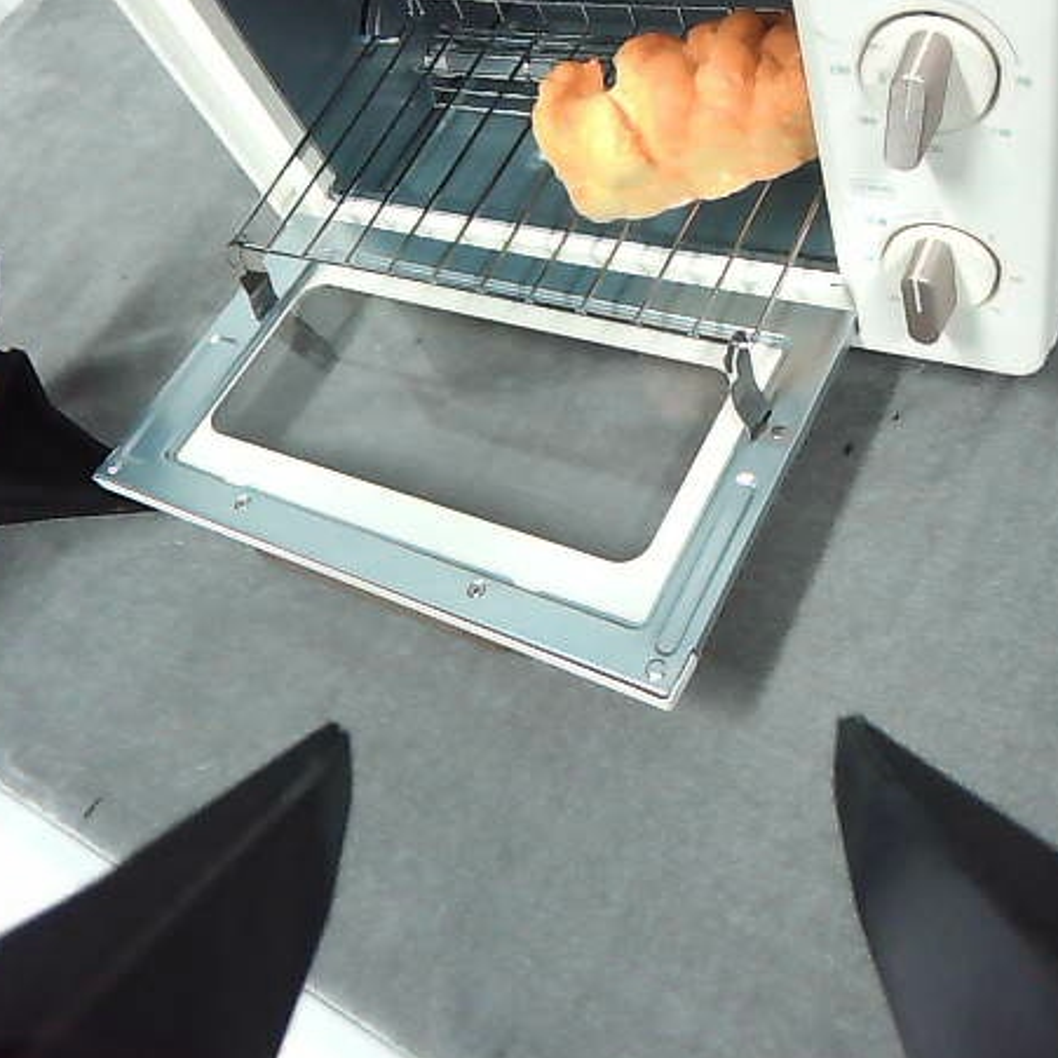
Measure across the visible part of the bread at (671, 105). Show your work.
True size ≈ 5.5 cm
Endpoints: (652, 34), (696, 197)
Apparent size = √((696 − 652)² + (197 − 34)²) = 169 px
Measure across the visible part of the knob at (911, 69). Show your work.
True size ≈ 3.5 cm
Endpoints: (880, 26), (957, 130)
Apparent size = √((957 − 880)² + (130 − 26)²) = 129 px
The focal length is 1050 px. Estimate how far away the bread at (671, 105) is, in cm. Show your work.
Depth = focal length × true size ÷ apparent size = 1050 × 5.5 ÷ 169 = 34.2 cm
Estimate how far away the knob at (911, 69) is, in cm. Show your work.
Depth = focal length × true size ÷ apparent size = 1050 × 3.5 ÷ 129 = 28.5 cm
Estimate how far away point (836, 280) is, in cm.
37.5
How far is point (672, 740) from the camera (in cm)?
36.7
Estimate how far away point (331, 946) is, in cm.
36.6
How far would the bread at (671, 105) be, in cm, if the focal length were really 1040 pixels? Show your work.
Depth = focal length × true size ÷ apparent size = 1040 × 5.5 ÷ 169 = 33.8 cm
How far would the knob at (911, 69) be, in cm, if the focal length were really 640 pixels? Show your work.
Depth = focal length × true size ÷ apparent size = 640 × 3.5 ÷ 129 = 17.4 cm
